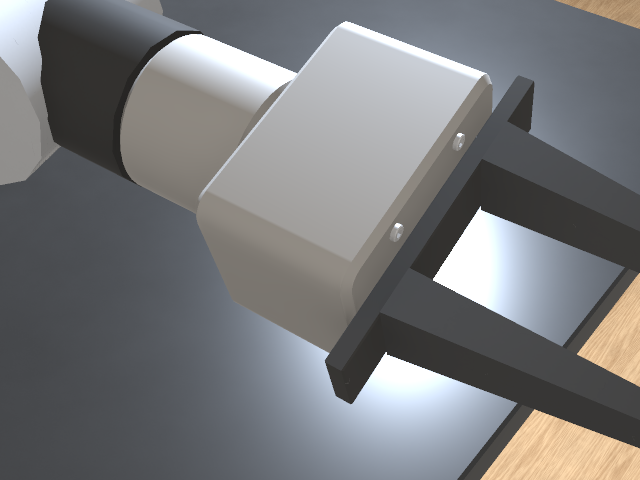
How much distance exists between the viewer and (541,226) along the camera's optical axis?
0.281m

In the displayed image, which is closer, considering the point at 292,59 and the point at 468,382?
the point at 468,382

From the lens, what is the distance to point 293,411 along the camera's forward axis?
480mm

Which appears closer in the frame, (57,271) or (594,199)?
(594,199)

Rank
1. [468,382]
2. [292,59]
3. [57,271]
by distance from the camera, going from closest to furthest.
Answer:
[468,382] < [57,271] < [292,59]

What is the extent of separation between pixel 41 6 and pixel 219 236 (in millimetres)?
110

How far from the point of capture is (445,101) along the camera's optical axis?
0.263 meters

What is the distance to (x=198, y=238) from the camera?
0.576 metres

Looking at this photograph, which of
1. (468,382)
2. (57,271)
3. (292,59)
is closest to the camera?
(468,382)

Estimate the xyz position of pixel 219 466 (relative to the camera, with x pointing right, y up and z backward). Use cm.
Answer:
(-4.9, -11.0, -45.6)

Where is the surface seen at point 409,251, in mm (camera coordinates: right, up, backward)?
(25, -3, -260)

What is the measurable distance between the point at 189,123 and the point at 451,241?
0.279 ft

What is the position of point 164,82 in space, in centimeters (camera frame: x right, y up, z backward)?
(-4.7, 4.8, -28.5)

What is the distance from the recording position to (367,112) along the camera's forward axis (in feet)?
0.867

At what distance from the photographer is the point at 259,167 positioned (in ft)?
0.851

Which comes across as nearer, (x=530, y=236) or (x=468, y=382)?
(x=468, y=382)

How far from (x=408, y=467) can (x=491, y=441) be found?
0.045m

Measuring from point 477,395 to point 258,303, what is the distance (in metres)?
0.232

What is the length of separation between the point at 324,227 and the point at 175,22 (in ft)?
0.350

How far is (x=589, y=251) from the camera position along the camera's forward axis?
0.277m

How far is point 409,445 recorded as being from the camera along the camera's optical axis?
18.29 inches

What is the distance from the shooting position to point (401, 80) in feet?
0.882

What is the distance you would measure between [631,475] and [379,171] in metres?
1.440
